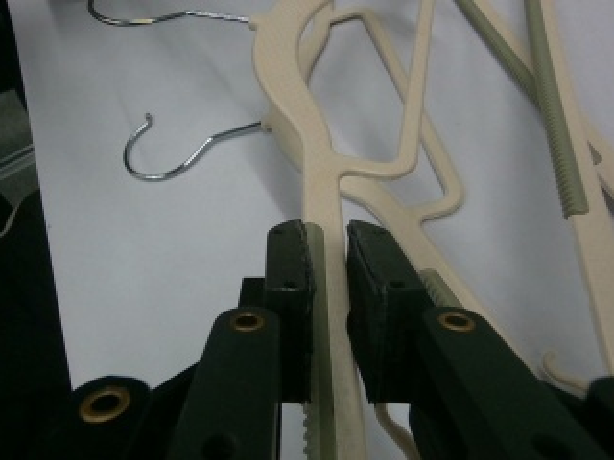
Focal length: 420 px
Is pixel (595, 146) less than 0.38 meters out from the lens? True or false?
true

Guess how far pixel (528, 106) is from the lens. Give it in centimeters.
about 18.9 centimeters

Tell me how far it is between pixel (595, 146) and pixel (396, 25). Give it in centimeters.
about 12.6 centimeters

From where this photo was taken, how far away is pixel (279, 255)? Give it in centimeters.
about 8.8 centimeters

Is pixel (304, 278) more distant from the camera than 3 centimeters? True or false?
true

